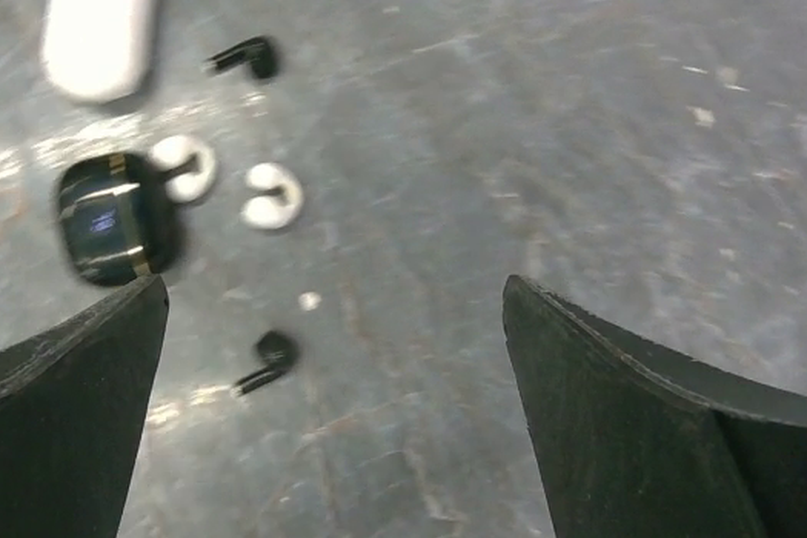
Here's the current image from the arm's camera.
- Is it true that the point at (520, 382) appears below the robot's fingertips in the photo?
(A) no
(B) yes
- B
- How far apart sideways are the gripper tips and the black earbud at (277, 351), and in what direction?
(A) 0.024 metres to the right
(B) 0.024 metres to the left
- B
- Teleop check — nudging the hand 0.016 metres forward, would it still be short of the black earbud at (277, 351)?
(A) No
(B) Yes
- B
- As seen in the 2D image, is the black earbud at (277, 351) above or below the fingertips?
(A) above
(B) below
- B
